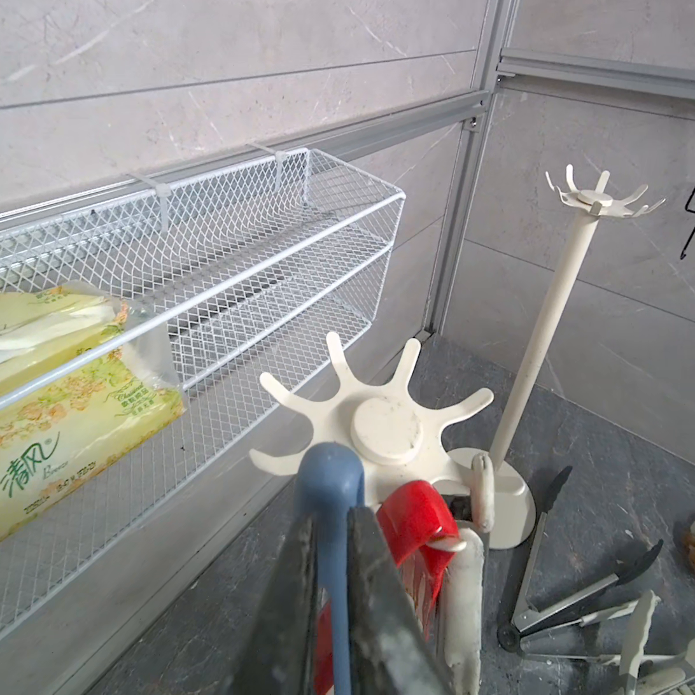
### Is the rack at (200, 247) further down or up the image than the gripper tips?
up

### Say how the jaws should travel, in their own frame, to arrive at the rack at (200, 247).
4.1 inches to the left, 1.2 inches down, 9.9 inches forward

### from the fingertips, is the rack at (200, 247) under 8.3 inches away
no

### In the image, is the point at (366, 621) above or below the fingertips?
below

